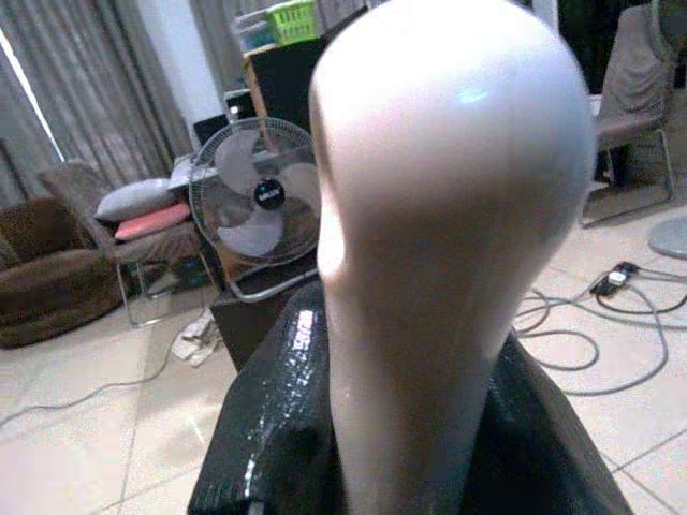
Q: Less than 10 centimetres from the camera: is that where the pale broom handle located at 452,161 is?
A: Yes.
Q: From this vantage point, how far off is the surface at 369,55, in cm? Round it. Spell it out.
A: Six centimetres.
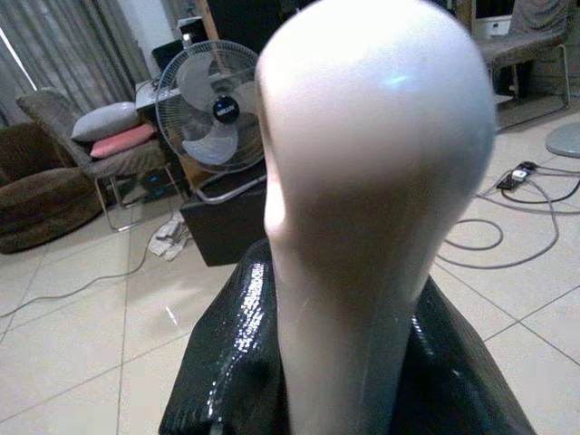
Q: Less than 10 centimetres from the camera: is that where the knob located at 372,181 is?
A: Yes.
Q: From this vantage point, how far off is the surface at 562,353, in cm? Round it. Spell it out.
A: Eighty-eight centimetres.
